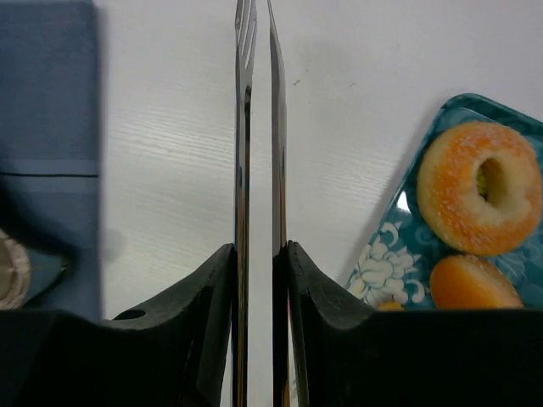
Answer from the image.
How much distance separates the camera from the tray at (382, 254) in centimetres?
Around 27.4 cm.
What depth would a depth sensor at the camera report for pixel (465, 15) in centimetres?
Around 25.8 cm.
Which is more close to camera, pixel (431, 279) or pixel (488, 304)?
Pixel (488, 304).
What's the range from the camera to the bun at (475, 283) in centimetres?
Around 22.4 cm.
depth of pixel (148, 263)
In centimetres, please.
Around 29.6 cm.
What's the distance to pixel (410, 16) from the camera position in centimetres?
Around 26.1 cm.
